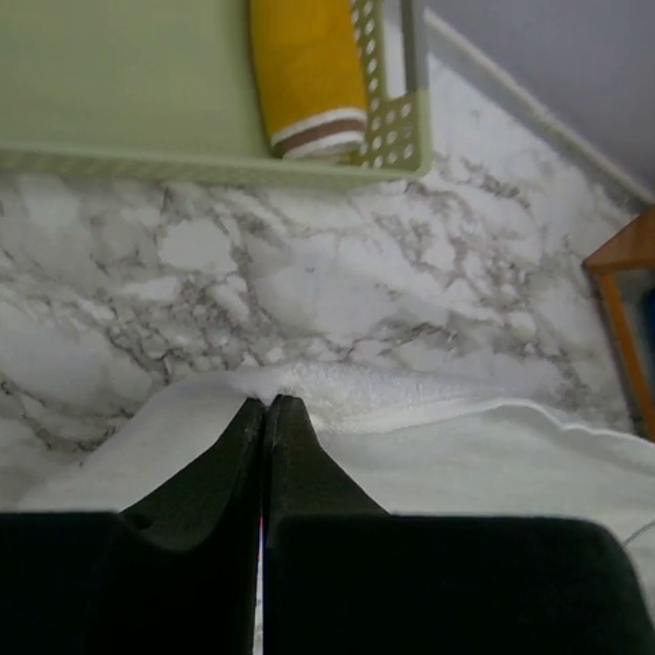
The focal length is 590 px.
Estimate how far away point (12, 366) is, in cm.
35.5
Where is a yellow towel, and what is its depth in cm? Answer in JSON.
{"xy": [307, 62], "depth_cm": 40.1}
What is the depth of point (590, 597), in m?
0.031
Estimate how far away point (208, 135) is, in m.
0.415
